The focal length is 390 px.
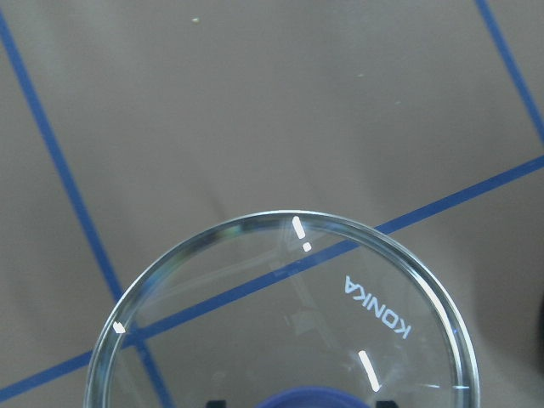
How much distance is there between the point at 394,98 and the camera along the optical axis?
350 mm

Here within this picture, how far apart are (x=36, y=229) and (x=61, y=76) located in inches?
5.21

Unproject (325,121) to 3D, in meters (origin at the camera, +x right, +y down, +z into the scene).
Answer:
(0.047, -0.074, 0.346)

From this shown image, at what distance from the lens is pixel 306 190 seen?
34.5 cm

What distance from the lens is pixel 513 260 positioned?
352 millimetres

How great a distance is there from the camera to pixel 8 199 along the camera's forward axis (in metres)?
0.333

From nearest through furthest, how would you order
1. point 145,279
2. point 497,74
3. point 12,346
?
1. point 145,279
2. point 12,346
3. point 497,74

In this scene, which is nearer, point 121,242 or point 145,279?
point 145,279

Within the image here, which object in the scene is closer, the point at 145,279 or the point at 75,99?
the point at 145,279

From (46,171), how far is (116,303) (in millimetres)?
127

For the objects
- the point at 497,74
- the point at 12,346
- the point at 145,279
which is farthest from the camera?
the point at 497,74

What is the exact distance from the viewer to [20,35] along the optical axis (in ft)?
1.102

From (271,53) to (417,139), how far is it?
0.150 meters

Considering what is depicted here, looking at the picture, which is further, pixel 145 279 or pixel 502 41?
pixel 502 41

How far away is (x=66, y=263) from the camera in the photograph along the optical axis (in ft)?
1.095

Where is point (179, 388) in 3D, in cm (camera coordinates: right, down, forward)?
(-7.9, 15.6, 33.6)

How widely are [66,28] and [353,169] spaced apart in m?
0.276

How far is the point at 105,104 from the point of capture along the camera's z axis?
1.109 feet

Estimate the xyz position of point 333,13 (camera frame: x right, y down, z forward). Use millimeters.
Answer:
(54, -170, 348)

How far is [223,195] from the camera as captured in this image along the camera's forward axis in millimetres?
341

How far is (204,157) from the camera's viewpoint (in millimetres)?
341

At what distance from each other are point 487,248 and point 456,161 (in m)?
0.082

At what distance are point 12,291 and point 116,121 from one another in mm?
168
